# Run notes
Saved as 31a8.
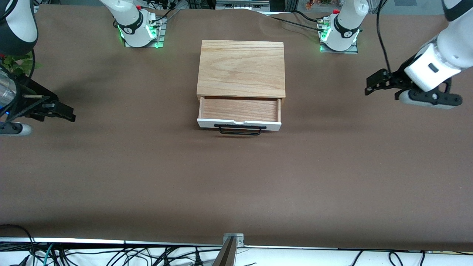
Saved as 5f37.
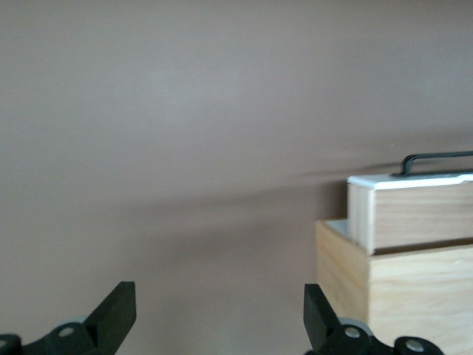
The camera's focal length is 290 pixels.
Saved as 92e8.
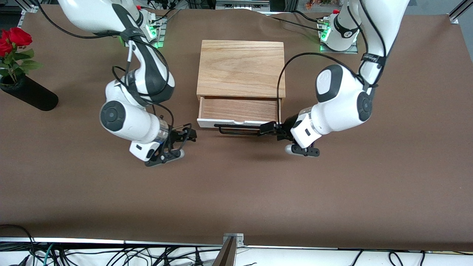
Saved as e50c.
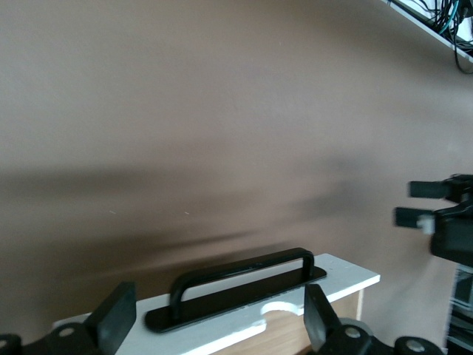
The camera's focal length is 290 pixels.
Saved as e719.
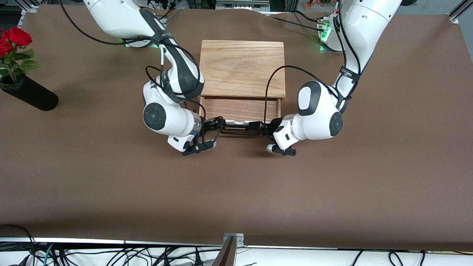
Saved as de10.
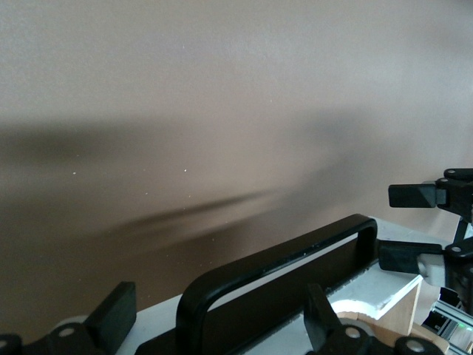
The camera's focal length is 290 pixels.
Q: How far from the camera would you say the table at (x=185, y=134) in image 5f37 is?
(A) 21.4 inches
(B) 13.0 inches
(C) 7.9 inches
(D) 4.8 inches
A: A
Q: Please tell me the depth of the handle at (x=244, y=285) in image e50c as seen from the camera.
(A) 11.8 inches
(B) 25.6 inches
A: A
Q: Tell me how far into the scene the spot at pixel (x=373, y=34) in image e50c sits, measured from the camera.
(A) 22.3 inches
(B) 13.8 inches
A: A
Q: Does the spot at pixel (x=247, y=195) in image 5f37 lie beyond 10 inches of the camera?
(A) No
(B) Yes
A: B
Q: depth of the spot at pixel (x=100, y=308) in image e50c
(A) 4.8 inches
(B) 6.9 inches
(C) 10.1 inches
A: A
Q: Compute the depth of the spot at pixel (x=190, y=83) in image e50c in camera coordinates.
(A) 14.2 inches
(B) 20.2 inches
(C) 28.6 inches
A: A
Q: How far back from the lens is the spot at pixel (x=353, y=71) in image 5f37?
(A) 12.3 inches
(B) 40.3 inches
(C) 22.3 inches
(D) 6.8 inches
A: C
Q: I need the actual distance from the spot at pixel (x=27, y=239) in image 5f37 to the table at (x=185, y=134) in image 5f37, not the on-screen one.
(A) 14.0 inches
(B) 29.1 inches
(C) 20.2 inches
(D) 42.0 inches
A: A
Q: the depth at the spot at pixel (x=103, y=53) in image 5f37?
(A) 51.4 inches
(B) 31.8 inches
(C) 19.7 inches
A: C
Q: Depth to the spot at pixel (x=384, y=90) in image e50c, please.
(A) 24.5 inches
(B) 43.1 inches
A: A
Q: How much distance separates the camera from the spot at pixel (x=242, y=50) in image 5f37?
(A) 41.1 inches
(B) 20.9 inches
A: B
